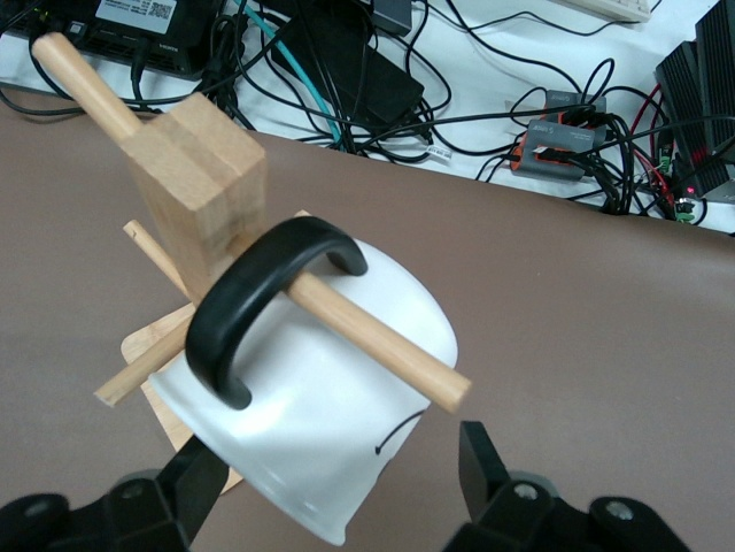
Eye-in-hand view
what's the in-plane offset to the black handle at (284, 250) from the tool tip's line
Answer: Shift 1.3 centimetres to the left and 7.4 centimetres up.
